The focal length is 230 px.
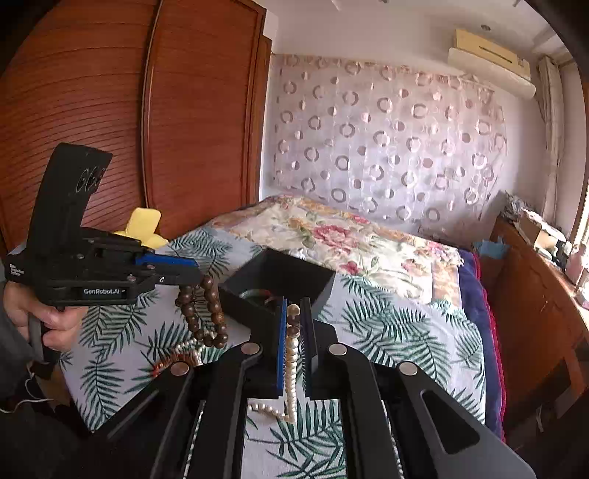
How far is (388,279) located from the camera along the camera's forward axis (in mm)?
902

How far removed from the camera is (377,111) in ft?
5.339

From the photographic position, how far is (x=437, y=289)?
853 millimetres

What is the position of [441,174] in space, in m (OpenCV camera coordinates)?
(1.285, -0.648, 1.592)

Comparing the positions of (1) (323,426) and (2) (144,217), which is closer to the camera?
(1) (323,426)

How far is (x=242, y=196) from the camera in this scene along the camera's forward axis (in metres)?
1.451

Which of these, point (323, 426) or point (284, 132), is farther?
point (284, 132)

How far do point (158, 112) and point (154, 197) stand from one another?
1.259ft

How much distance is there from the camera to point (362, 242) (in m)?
1.187

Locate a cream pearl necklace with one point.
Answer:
(293, 354)

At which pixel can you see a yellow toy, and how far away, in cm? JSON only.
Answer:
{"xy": [144, 225], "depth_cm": 61.1}

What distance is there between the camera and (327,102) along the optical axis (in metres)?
1.782

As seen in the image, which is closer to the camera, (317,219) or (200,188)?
(200,188)

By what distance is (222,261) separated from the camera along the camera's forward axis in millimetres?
439

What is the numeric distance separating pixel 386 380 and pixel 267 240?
1.014 m

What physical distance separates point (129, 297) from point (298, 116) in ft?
7.472

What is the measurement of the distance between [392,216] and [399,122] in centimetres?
88.3

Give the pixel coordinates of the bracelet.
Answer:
(204, 313)

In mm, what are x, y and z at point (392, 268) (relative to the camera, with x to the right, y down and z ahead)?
(459, 93, 978)

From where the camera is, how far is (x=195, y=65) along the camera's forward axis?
72.5cm
